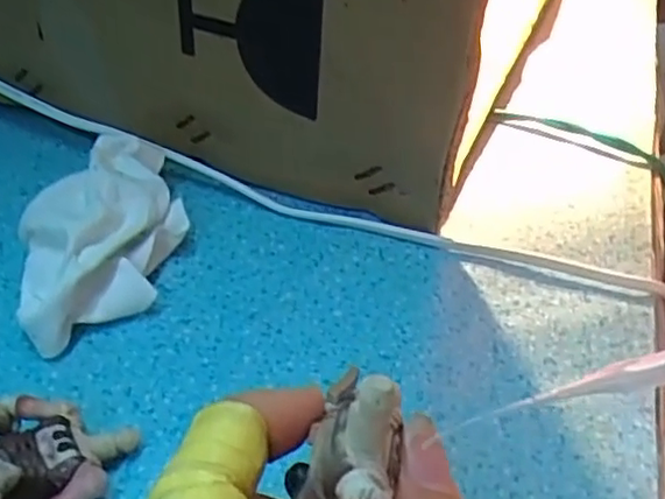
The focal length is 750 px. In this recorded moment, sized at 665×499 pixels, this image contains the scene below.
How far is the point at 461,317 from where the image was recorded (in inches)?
10.60

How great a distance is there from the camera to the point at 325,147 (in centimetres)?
29.2

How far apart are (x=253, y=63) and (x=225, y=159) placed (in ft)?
0.177

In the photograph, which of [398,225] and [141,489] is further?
[398,225]

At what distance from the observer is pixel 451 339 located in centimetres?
26.1

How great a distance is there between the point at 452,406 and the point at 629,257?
4.52 inches

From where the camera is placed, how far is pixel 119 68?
30.8 cm

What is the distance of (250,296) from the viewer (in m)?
0.270

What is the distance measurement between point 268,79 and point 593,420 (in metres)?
0.165

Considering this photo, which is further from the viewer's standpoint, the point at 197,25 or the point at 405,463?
the point at 197,25

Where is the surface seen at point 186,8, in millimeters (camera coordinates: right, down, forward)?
(-53, -88, 273)

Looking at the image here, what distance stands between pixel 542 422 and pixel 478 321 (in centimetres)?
4.6

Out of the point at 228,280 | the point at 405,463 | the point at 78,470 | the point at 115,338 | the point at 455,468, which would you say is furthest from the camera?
the point at 228,280

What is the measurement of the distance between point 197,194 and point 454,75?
121mm

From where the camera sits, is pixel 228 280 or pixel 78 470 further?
pixel 228 280

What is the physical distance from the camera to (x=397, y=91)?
0.873ft

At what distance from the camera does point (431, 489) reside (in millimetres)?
146

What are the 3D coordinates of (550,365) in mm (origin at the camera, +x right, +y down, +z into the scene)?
(74, 39, 254)

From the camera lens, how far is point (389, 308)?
0.271 metres

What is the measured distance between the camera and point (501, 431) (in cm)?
23.2

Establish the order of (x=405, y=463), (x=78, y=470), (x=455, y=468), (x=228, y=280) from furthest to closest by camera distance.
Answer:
1. (x=228, y=280)
2. (x=455, y=468)
3. (x=78, y=470)
4. (x=405, y=463)

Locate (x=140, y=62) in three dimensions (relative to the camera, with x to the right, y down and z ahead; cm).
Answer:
(-7.8, -7.6, 30.1)
